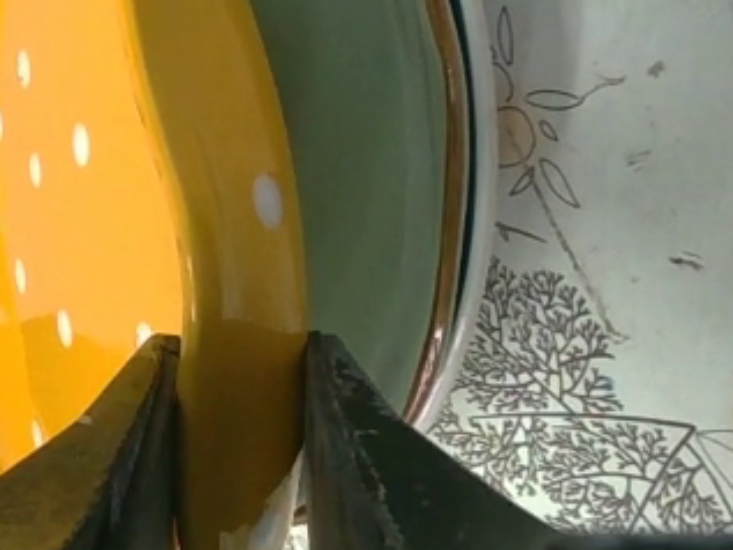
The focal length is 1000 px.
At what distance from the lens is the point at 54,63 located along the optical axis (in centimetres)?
19.9

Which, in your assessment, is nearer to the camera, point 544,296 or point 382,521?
point 382,521

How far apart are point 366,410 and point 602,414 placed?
0.09 meters

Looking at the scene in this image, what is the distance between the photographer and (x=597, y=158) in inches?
6.86

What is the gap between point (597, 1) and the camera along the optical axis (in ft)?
0.54

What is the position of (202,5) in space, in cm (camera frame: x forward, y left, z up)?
(12.8, 2.2, 3.5)

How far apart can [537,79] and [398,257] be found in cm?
4.2

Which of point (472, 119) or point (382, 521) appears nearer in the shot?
point (382, 521)

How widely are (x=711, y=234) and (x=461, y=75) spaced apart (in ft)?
0.15

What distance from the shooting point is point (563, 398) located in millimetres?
194

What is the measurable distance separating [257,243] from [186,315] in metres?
0.01

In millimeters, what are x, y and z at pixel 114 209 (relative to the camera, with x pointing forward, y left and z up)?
(186, 48, 13)

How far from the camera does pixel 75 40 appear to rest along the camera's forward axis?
0.19 m

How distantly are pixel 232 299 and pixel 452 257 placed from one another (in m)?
0.05

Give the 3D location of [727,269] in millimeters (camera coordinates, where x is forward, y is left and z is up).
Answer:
(164, -56, 1)

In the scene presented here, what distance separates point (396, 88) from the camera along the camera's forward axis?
6.17 inches

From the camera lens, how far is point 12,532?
0.247 ft

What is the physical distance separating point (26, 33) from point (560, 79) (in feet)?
0.37

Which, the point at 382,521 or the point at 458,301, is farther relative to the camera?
the point at 458,301

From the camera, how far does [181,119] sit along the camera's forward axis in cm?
12.2

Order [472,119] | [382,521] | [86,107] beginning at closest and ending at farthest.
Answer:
[382,521], [472,119], [86,107]

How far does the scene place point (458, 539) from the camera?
76 mm

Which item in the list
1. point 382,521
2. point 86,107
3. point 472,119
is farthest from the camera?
point 86,107
